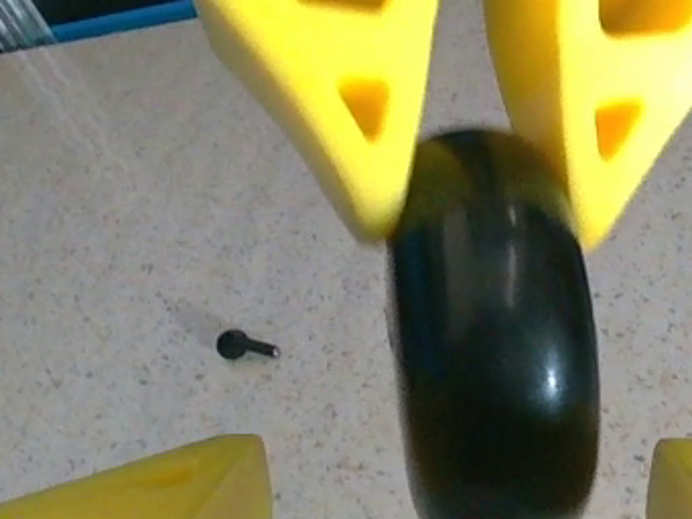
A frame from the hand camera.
Q: Quick one: depth of the spot at pixel <49, 197>?
A: 22.8 inches B: 14.8 inches
A: A: 22.8 inches
Q: distance camera the spot at pixel <279, 335>
A: 15.9 inches B: 4.2 inches C: 31.0 inches D: 8.2 inches
A: A: 15.9 inches
Q: the depth at the spot at pixel <654, 353>?
A: 24.5 inches B: 12.5 inches
A: B: 12.5 inches
Q: I need the actual distance from the spot at pixel <185, 106> to the spot at pixel <654, 353>, not the on-screen one.
A: 16.2 inches B: 26.8 inches
A: A: 16.2 inches
Q: how far is the spot at pixel <49, 197> from the spot at pixel <567, 228> in real life
A: 21.8 inches B: 10.5 inches C: 45.4 inches D: 5.0 inches
A: A: 21.8 inches
